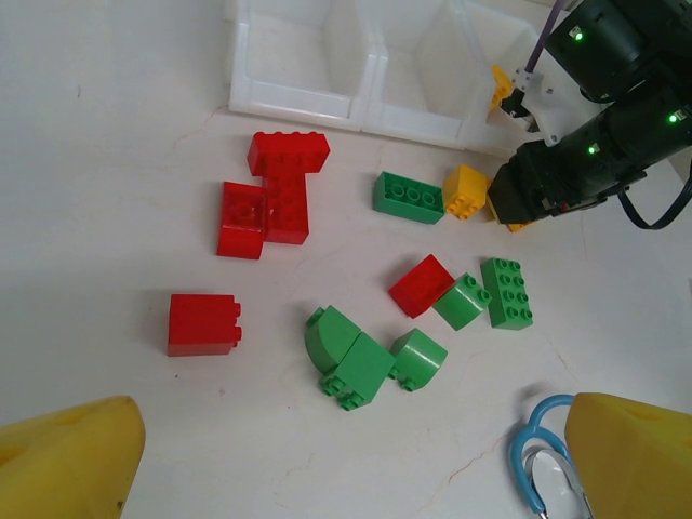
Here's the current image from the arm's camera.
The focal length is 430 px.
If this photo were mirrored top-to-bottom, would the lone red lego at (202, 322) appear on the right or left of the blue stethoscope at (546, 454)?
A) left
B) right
A
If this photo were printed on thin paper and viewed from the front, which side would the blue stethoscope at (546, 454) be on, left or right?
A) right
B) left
A
